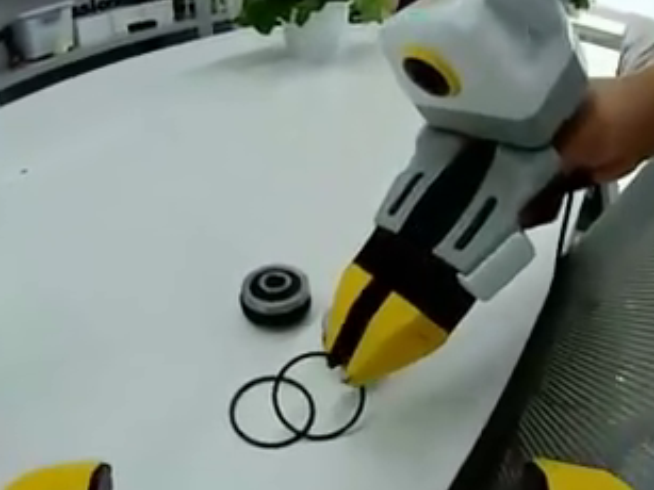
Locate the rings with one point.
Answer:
(297,401)

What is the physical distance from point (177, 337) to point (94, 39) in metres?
2.465

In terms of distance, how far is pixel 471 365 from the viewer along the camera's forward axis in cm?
23.9

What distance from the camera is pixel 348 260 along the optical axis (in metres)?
0.322

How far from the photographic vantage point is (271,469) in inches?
7.52

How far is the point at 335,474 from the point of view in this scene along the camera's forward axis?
0.619 feet

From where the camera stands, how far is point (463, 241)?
0.180 m

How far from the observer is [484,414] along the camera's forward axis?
0.696 ft

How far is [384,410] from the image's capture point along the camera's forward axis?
0.218 metres

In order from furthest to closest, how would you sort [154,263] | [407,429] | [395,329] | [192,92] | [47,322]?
[192,92] → [154,263] → [47,322] → [407,429] → [395,329]

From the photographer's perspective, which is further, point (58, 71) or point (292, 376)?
point (58, 71)

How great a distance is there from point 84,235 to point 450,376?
0.323 m

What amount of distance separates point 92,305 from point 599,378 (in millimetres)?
322

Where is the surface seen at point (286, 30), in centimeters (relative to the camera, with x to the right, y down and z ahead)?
(-8.8, -46.0, 88.9)

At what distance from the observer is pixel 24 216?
402 mm

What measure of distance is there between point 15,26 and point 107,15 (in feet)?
1.758

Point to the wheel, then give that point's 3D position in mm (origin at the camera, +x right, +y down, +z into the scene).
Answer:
(275, 295), at (-30, 30, 265)

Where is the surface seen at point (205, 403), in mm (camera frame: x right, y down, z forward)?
(-65, 84, 223)

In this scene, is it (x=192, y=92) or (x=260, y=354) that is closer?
(x=260, y=354)
